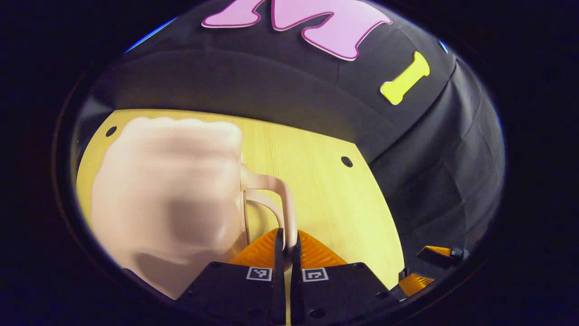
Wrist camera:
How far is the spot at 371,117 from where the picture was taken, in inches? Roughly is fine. Roughly 16 in.
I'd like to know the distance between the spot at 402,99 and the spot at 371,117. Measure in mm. Somewhere around 154 mm.
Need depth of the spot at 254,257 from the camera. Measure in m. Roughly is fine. I'd estimate 0.08 m.
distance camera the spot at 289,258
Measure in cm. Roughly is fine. 10 cm or so.
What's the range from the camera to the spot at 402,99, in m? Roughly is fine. Estimated at 0.34 m.
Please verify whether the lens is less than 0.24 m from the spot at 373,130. no
